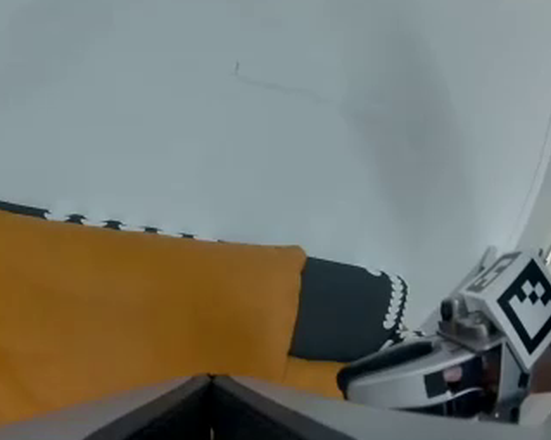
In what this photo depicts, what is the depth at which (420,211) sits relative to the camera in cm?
63.6

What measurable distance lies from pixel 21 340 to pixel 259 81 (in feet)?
1.67

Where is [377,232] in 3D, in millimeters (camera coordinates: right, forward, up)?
(233, 607, -25)

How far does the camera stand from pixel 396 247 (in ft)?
2.13

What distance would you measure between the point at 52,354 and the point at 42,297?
0.07 metres

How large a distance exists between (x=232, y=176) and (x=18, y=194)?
0.39m

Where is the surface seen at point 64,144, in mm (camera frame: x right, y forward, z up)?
(-326, 324, 135)

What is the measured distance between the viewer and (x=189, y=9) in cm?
33.5

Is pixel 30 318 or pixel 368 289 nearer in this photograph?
pixel 30 318

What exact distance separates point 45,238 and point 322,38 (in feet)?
1.74

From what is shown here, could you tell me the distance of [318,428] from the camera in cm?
6.1

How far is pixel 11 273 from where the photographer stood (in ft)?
0.69

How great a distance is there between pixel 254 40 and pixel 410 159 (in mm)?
395

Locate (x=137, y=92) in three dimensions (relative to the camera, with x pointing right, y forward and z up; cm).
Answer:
(-20.1, 34.8, 20.6)

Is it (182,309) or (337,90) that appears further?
(337,90)

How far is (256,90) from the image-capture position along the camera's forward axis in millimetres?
415

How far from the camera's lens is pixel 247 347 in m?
0.33

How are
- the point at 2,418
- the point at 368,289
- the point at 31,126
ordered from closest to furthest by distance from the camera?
the point at 2,418 → the point at 31,126 → the point at 368,289

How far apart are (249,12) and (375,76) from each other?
25.3 centimetres

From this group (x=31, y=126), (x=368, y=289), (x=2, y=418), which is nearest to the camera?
(x=2, y=418)

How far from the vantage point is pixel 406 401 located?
16.2cm

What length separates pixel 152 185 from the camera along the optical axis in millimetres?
403
